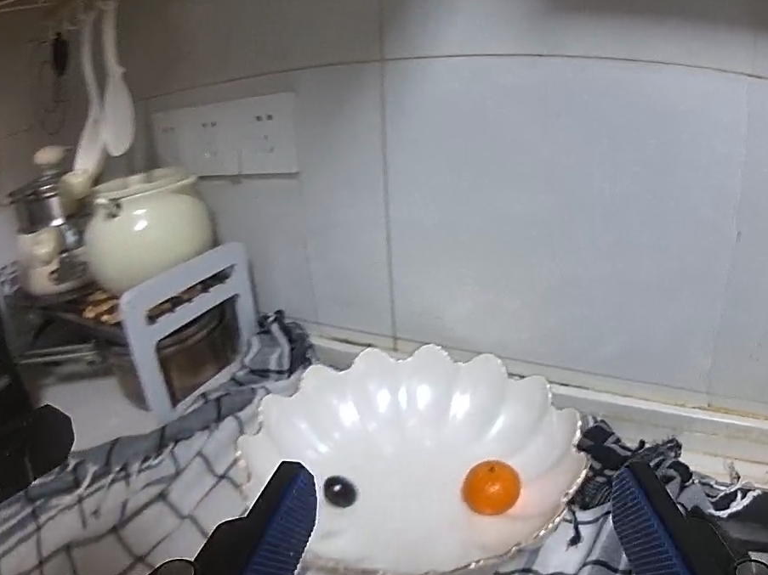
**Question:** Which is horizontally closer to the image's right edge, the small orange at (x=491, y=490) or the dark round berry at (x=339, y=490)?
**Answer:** the small orange

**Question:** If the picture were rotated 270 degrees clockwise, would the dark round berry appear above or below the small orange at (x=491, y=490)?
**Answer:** below

